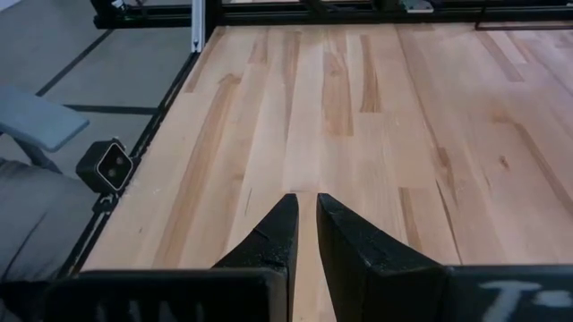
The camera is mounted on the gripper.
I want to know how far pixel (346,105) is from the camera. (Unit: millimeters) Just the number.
426

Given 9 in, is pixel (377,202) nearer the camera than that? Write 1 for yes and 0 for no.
0

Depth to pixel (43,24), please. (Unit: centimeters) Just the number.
272.5

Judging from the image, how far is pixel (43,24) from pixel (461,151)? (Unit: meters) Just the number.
3.658

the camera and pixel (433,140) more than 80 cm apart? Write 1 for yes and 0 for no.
0

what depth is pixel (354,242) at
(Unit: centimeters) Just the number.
7.0

